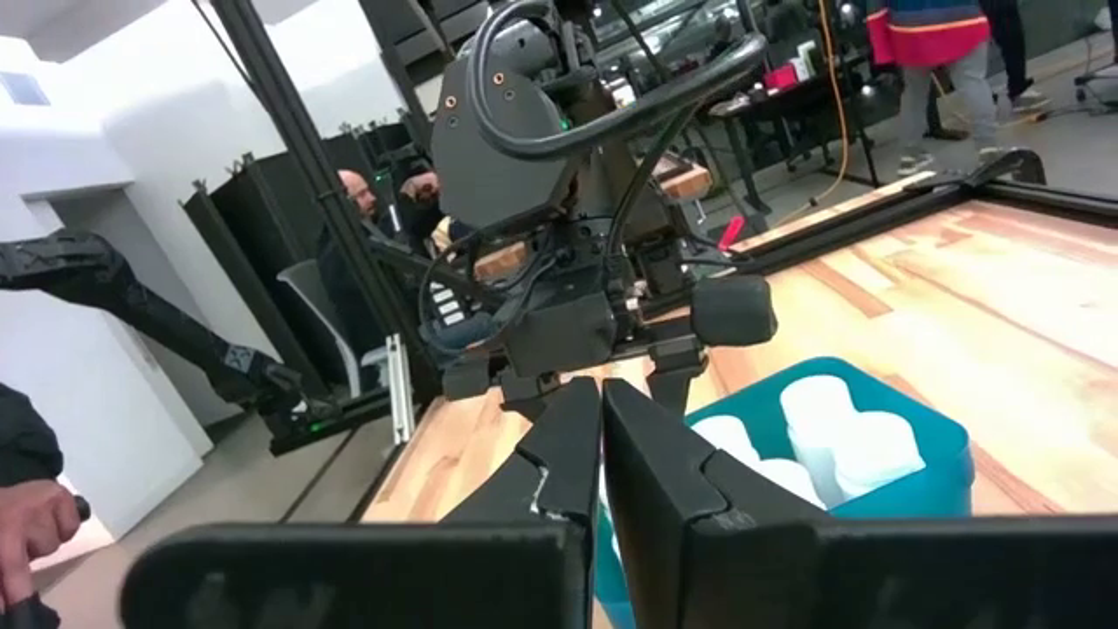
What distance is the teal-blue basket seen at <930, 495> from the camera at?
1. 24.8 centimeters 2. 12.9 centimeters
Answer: 1.
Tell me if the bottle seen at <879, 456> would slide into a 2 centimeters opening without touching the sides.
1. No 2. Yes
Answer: 1.
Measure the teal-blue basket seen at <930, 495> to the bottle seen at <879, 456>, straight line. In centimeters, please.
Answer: 2.5 centimeters.
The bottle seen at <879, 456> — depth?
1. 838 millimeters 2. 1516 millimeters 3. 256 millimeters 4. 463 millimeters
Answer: 3.
